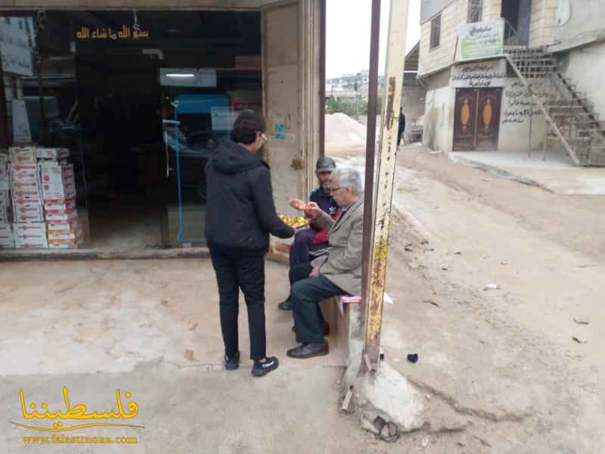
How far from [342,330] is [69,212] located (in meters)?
3.68

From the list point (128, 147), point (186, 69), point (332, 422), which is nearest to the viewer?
point (332, 422)

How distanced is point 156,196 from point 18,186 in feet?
10.8

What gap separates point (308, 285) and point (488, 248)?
3.91m

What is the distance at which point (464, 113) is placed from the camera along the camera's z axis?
1839 cm

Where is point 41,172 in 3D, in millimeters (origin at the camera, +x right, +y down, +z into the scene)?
(-2836, -587, 5277)

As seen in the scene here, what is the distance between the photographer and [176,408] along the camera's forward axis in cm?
276

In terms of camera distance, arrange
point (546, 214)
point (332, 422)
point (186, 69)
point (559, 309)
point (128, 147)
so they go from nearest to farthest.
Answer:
point (332, 422), point (559, 309), point (186, 69), point (546, 214), point (128, 147)

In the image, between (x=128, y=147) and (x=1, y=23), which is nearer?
(x=1, y=23)

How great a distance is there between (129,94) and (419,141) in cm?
1868

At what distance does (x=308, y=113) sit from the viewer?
463 centimetres

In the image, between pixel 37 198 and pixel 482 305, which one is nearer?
pixel 482 305

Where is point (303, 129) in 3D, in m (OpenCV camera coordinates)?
(0.01, -0.94, 4.69)

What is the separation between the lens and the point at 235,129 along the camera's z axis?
2.79 meters

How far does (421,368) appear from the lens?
3.24 m

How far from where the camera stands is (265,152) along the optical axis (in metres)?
5.14

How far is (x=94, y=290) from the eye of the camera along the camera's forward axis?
14.6 feet

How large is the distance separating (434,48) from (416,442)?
20.9 meters

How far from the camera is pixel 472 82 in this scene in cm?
1805

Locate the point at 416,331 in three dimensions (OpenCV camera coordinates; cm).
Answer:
(90, 82, 385)

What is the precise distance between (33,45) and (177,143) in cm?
183

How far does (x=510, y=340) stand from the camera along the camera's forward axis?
374 centimetres
